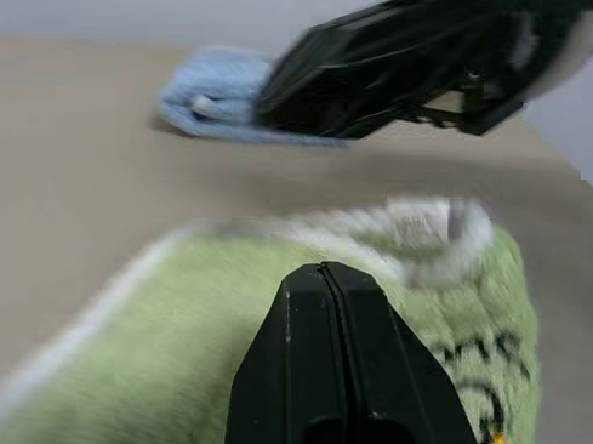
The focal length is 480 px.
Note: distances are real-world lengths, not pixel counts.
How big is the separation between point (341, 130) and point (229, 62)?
32.9 cm

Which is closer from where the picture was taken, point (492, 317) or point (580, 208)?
point (492, 317)

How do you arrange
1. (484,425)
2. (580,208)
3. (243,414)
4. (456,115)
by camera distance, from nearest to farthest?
(243,414)
(484,425)
(456,115)
(580,208)

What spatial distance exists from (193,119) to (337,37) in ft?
0.909

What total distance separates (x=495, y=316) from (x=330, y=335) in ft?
0.253

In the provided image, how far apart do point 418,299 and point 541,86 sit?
8.4 centimetres

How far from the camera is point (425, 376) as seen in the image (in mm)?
65

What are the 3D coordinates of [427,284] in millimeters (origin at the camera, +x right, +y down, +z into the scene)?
(37, 18, 140)

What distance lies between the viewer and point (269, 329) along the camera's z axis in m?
0.075

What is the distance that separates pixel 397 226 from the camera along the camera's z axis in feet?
0.505

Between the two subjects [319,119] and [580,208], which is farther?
[580,208]

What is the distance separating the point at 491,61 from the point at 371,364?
0.127 meters

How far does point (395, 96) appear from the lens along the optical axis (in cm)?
14.0

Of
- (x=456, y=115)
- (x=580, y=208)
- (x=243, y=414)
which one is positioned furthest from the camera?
(x=580, y=208)

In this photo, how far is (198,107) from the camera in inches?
14.93

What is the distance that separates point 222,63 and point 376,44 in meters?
0.324

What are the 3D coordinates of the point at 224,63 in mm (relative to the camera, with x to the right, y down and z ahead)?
(-64, -141, 429)

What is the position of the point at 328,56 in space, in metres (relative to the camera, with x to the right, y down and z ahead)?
(0.008, -0.042, 0.125)

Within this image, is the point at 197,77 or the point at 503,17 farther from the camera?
the point at 197,77

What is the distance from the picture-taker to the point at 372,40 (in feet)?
0.428

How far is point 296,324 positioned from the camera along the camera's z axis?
0.070 meters

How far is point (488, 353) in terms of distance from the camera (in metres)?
0.125

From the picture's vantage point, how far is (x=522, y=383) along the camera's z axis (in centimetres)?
12.3
